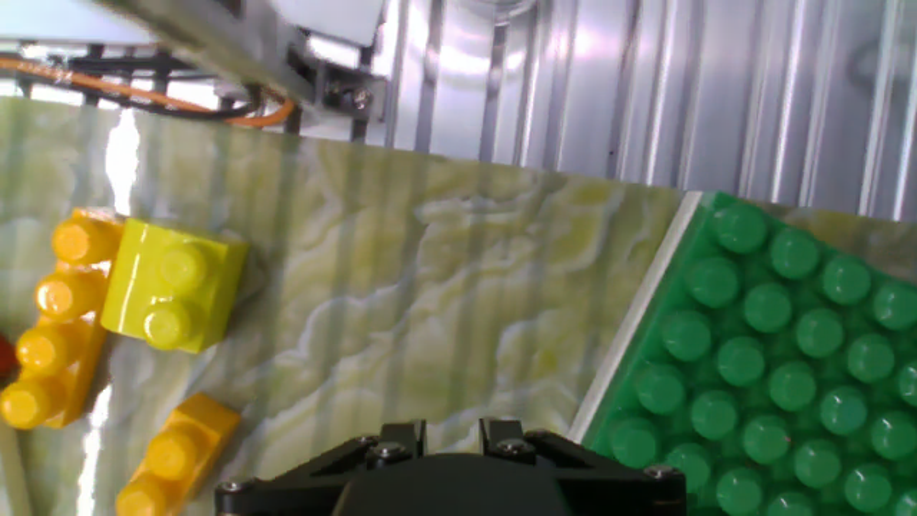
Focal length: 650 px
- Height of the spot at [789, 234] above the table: 6.6 centimetres.
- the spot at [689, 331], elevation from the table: 6.6 centimetres.
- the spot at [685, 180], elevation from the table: 0.0 centimetres.
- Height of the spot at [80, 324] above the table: 2.1 centimetres.
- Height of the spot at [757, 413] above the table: 5.9 centimetres.
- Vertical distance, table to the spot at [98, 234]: 3.5 centimetres.
